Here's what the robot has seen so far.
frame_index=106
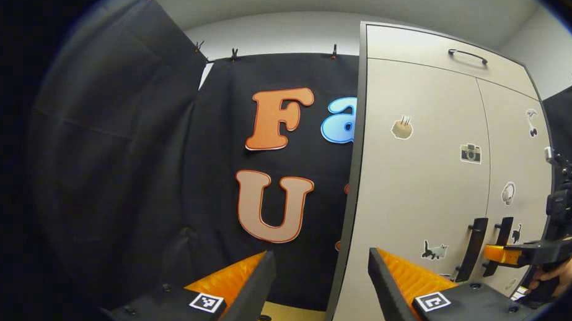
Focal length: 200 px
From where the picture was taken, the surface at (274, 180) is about 30.4 inches away.
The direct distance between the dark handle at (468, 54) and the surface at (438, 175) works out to 14.8 inches.
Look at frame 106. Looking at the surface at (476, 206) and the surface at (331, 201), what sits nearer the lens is the surface at (476, 206).
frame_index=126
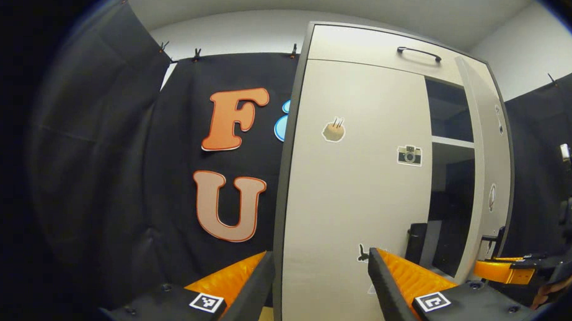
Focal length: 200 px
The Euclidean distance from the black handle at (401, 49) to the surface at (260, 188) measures 27.1 inches.
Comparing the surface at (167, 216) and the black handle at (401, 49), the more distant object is the surface at (167, 216).
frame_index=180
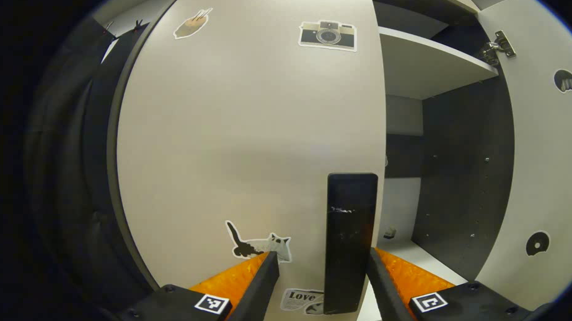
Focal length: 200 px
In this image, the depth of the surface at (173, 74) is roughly 5.9 inches.
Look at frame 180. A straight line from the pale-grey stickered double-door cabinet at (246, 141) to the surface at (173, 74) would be 4.3 inches long.
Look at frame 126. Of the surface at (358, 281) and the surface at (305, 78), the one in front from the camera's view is the surface at (358, 281).
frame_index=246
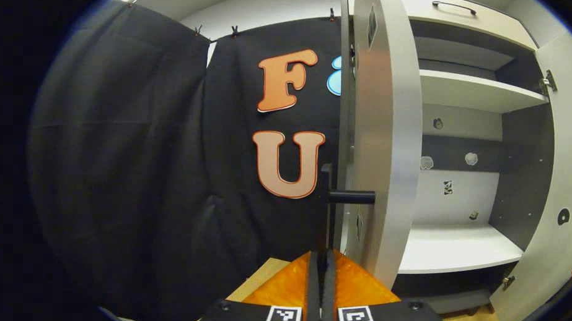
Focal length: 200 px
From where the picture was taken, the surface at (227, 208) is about 33.1 inches away.
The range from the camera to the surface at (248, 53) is 27.4 inches.
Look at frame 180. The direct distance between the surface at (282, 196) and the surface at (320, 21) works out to 7.1 inches.
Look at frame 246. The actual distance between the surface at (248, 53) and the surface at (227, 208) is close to 29.7 inches.
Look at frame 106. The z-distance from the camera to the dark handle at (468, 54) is 10.0 inches.
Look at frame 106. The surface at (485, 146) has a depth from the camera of 8.9 inches.
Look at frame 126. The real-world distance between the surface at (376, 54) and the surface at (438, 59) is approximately 6.4 inches.
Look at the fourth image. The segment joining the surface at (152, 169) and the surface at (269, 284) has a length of 33.3 inches.
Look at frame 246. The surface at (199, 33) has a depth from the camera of 33.1 inches.
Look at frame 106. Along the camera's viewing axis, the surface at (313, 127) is 30.5 inches out.
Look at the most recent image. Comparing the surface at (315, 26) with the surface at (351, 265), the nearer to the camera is the surface at (351, 265).
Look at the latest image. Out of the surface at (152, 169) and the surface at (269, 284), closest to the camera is the surface at (269, 284).
